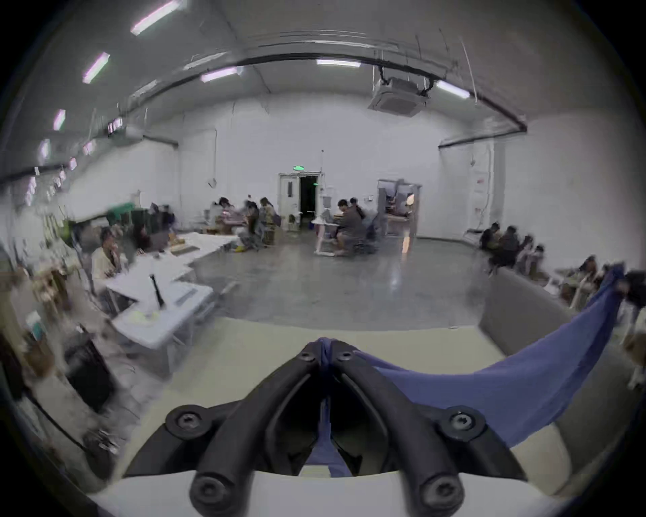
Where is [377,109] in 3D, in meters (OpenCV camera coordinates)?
(1.111, -3.077, 3.048)

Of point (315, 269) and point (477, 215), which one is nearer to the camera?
point (315, 269)

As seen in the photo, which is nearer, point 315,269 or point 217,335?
point 217,335

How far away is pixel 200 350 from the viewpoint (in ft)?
2.988

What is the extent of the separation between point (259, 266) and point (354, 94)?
21.912 ft

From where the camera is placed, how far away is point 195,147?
230.28 inches

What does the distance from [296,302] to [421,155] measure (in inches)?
265.59

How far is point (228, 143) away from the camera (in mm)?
5852

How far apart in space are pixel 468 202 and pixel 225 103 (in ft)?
34.633

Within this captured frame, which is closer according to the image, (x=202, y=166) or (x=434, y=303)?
(x=434, y=303)

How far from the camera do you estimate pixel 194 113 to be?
17.474ft

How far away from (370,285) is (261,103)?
6500 mm

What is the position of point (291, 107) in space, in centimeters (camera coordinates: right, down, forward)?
(-114.4, -544.1, 542.1)

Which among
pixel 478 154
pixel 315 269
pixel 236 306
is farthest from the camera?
pixel 478 154

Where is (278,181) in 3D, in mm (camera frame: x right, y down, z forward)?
(-1586, -2769, 6336)

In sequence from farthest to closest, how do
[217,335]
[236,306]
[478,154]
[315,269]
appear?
1. [478,154]
2. [315,269]
3. [236,306]
4. [217,335]

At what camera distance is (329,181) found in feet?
20.696

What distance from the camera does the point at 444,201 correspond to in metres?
6.251

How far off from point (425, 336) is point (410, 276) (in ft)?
8.414

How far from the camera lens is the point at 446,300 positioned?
2.566 meters

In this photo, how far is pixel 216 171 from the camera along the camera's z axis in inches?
243.90

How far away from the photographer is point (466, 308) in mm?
2310

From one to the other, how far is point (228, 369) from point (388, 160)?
23.359 ft
